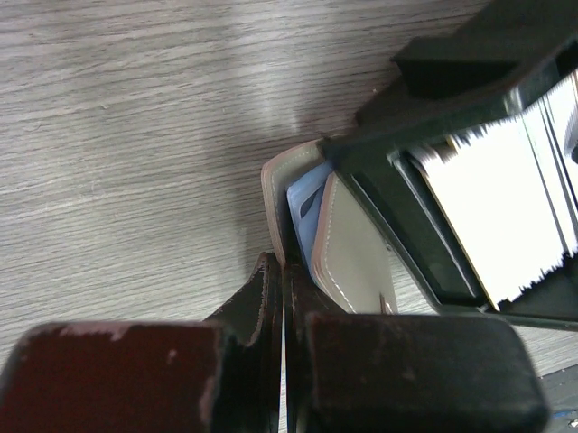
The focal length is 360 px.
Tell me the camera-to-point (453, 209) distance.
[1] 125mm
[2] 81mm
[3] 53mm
[1]
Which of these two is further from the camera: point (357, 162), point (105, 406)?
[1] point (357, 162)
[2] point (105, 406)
[1]
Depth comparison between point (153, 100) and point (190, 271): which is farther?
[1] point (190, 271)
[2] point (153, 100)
[1]
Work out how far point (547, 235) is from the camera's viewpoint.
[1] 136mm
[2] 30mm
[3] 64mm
[1]
